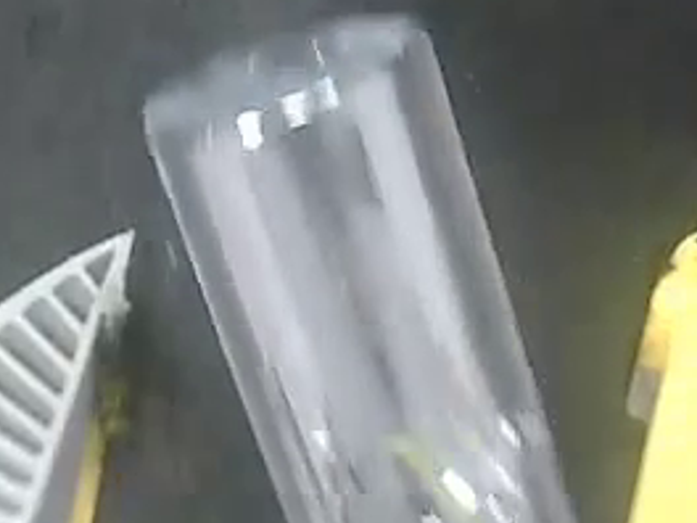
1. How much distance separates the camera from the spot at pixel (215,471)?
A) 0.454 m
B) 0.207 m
B
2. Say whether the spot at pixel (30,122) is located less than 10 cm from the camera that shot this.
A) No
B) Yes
A
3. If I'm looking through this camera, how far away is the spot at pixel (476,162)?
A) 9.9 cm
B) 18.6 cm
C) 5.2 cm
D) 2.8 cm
B
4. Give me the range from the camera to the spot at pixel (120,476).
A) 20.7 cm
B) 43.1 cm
A
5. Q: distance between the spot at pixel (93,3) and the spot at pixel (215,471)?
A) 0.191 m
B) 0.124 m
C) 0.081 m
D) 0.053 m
C
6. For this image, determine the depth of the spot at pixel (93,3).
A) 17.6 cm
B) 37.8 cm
A
